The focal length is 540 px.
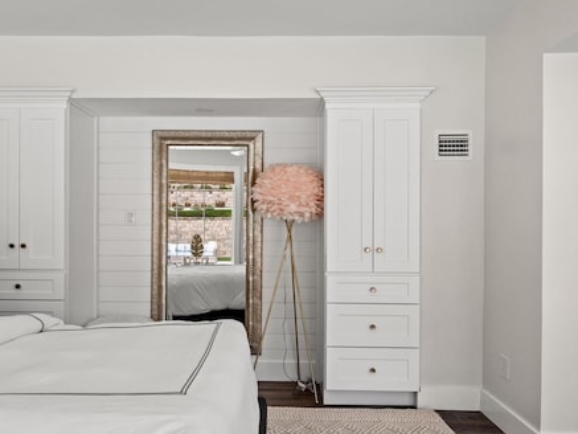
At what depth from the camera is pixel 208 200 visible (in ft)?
14.2

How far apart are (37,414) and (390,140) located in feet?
9.73

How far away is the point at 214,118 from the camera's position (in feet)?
14.2

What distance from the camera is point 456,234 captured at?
12.6 ft

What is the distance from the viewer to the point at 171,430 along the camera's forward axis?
1270 millimetres

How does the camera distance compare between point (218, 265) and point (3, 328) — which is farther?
point (218, 265)

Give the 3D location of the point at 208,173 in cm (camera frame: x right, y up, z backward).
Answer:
(-65, 34, -433)

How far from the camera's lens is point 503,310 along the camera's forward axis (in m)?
3.47

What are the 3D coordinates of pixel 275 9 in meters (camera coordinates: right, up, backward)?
(-0.08, 1.26, -3.36)

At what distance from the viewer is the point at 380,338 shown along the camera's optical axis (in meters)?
3.75

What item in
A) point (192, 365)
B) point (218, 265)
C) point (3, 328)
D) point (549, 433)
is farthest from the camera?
point (218, 265)

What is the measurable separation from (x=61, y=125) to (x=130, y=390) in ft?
8.80

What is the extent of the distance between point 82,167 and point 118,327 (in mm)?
1985

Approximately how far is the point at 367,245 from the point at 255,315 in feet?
3.73

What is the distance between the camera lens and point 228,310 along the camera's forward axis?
4348mm

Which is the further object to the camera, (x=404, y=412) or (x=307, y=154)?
(x=307, y=154)

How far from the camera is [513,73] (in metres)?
3.39

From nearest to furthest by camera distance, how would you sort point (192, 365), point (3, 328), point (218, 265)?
point (192, 365)
point (3, 328)
point (218, 265)

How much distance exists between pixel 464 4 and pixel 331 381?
2538 millimetres

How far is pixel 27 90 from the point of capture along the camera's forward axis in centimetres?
364

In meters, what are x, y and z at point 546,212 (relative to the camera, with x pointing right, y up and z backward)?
(1.36, 0.02, -2.96)

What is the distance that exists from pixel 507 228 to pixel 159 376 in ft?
8.28

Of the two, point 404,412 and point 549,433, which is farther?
point 404,412
